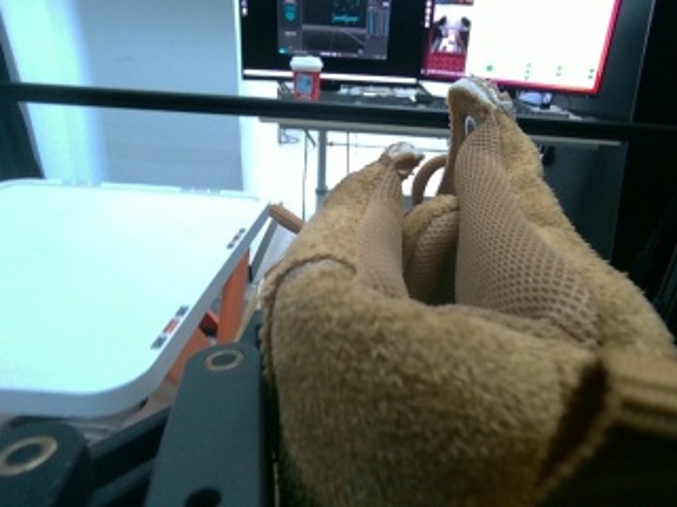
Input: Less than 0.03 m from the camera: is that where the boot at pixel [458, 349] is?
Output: No.
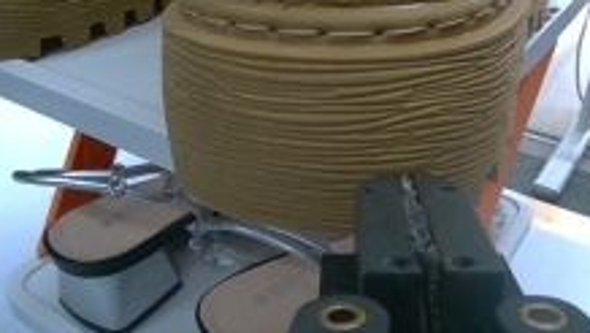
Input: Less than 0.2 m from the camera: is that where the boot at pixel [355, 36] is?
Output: Yes.
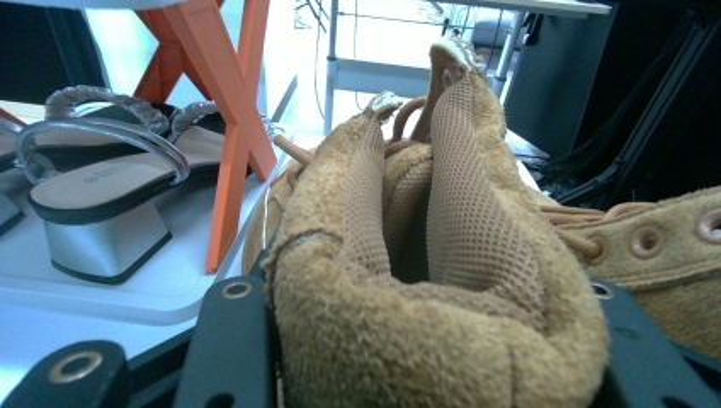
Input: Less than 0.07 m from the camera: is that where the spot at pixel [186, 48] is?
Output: No.
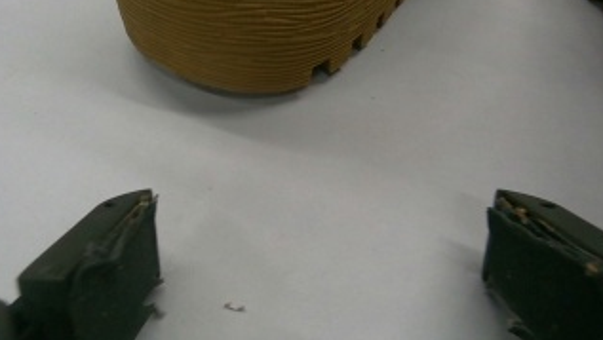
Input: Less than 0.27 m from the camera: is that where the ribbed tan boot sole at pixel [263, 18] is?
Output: Yes.
